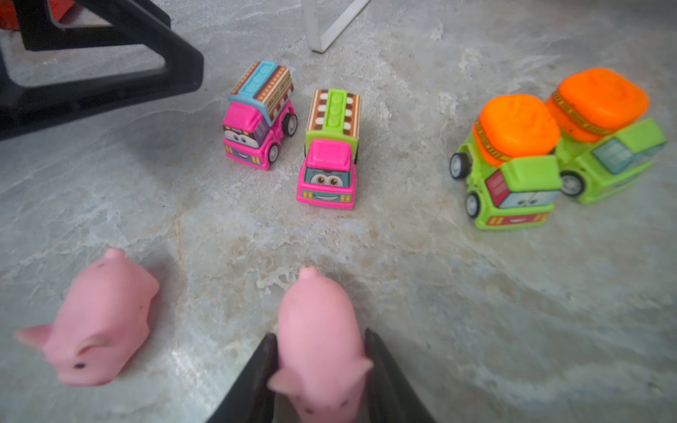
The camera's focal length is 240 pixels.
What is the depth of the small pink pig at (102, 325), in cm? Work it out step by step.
True span ≈ 3.5 cm
Edge pixels: (68, 291), (132, 354)
Span in the image = √((132 − 68)² + (354 − 291)²) = 90 px
Distance from the camera = focal length × true span / span in the image = 240 × 3.5 / 90 = 9.3 cm
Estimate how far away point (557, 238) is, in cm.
11.1
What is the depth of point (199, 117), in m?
0.171
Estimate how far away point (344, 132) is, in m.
0.108
